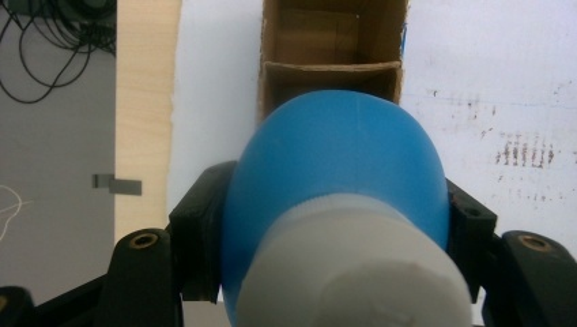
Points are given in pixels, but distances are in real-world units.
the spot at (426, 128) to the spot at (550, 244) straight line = 33.4 centimeters
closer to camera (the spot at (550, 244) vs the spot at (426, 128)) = the spot at (550, 244)
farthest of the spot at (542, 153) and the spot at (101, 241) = the spot at (101, 241)
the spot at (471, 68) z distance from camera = 36.4 centimeters
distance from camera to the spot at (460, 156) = 37.7 centimeters
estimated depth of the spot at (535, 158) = 37.6 centimeters
